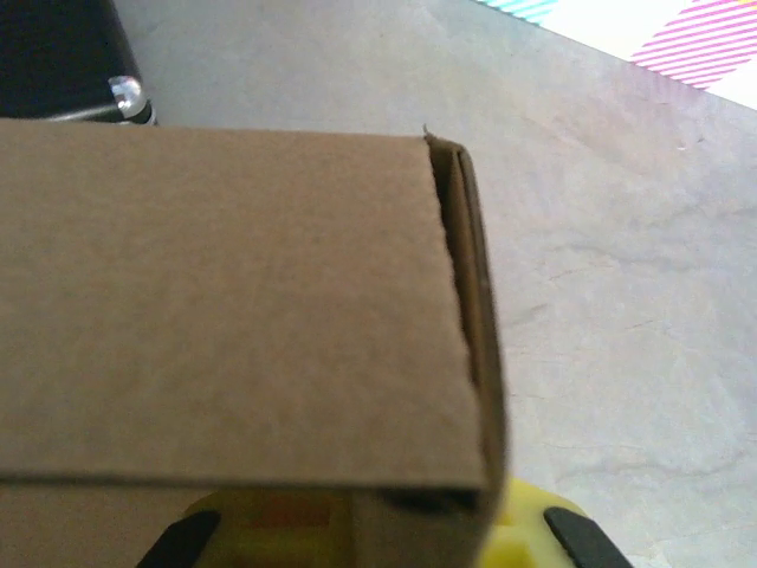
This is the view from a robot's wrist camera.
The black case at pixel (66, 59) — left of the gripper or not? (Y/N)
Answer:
Y.
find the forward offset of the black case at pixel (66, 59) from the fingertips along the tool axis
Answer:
Looks like 20 centimetres.
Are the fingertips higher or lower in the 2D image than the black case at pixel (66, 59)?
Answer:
In the 2D image, the fingertips appear lower than the black case at pixel (66, 59).
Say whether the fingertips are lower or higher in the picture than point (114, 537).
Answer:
In the picture, the fingertips appear higher than point (114, 537).
